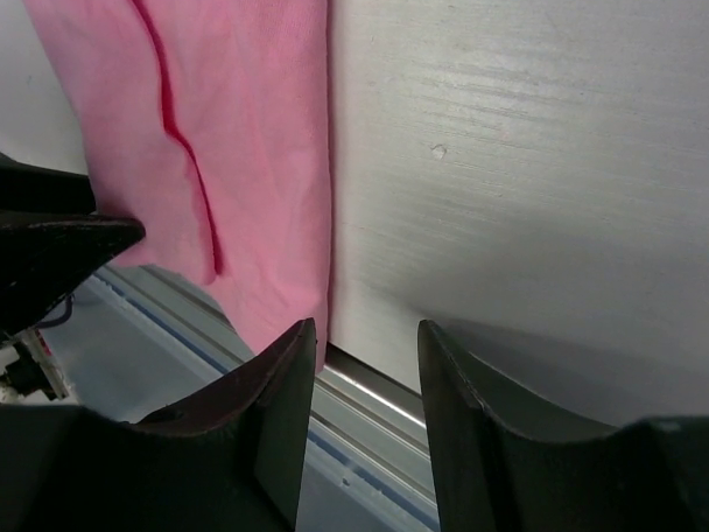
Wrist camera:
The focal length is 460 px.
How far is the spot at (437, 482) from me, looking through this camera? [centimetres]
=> 10.8 centimetres
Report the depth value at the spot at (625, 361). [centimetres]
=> 11.0 centimetres
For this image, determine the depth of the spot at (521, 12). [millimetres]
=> 91 millimetres
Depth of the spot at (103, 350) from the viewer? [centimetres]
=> 52.9 centimetres
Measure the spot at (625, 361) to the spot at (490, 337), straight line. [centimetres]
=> 3.7 centimetres
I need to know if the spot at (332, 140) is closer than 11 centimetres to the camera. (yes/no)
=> no
